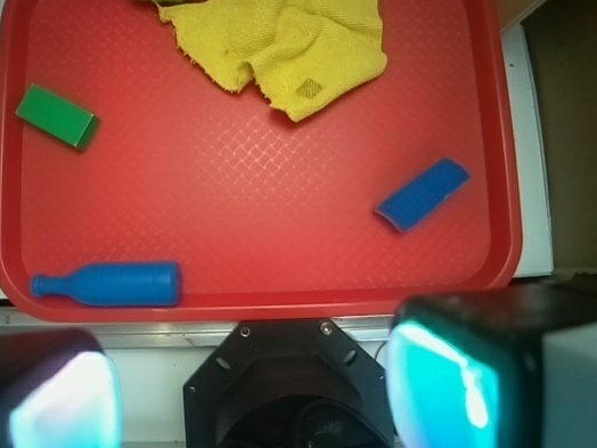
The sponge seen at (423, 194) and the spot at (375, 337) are 12.2 centimeters apart.
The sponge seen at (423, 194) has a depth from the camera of 31.3 centimeters.
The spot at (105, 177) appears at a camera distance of 28.9 centimeters.
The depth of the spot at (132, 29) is 29.9 centimeters.
